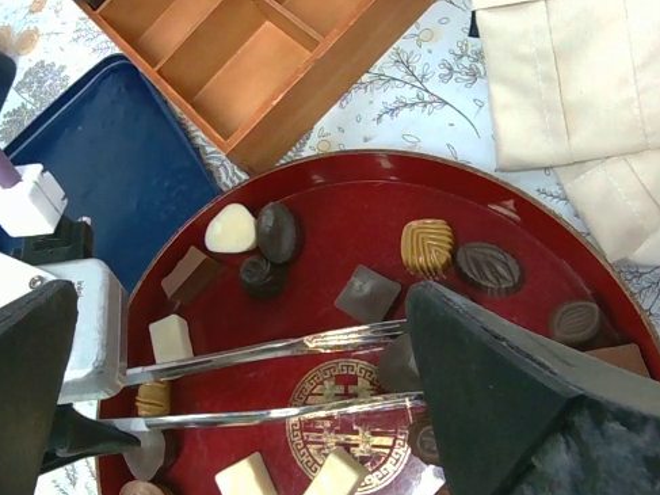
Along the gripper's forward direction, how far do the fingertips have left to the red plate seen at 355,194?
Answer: 15.5 centimeters
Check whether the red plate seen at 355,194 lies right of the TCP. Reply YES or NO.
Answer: YES
